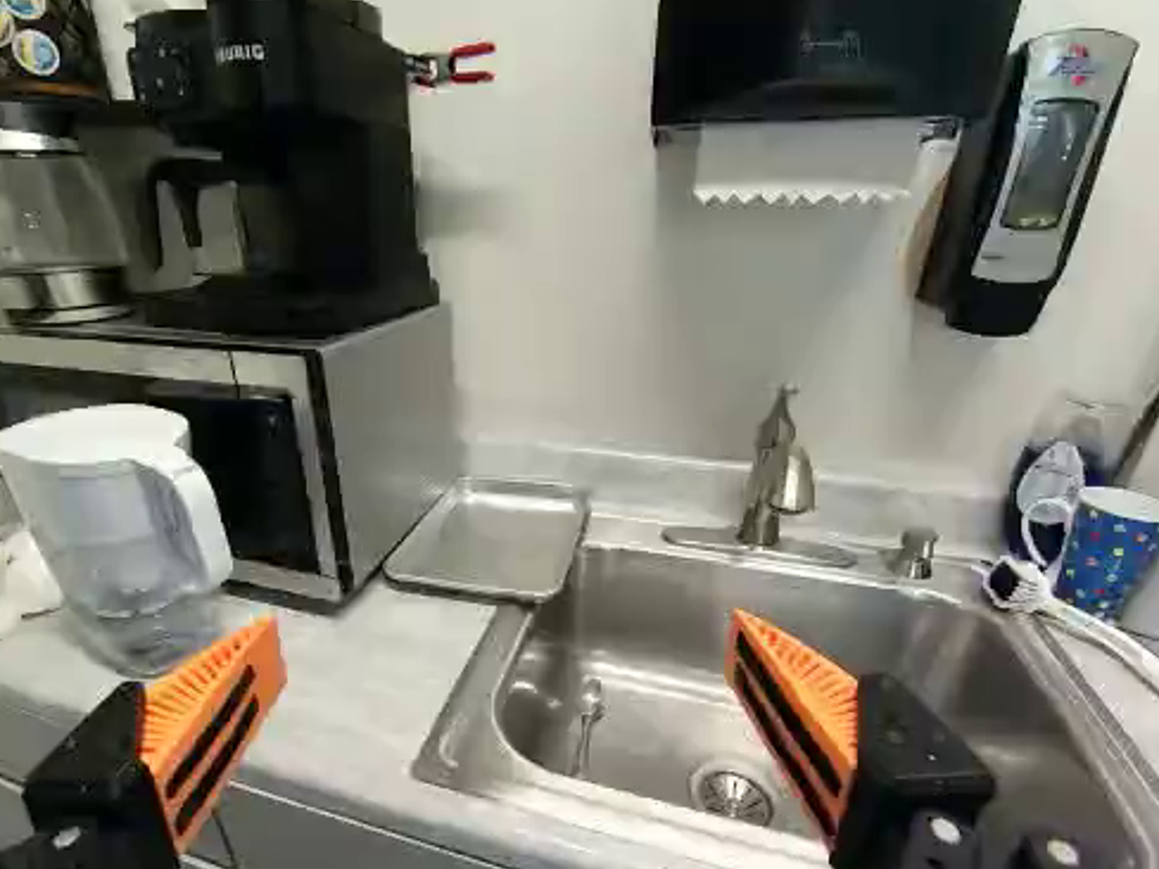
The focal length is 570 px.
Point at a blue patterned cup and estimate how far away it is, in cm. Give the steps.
Location: (1119, 533)
Opposite edges: (1081, 609), (1134, 492)
Apparent size = sqrt((1134 - 1081)^2 + (609 - 492)^2) = 128 px
Actual size: about 14.4 cm
Depth = focal length * actual size / apparent size = 570 * 14.4 / 128 = 64.1 cm
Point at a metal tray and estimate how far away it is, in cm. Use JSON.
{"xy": [502, 535], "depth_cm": 84.9}
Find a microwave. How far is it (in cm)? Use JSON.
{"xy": [326, 445], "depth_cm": 57.8}
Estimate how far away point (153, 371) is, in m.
0.589
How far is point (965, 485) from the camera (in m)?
0.780
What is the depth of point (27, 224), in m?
0.635
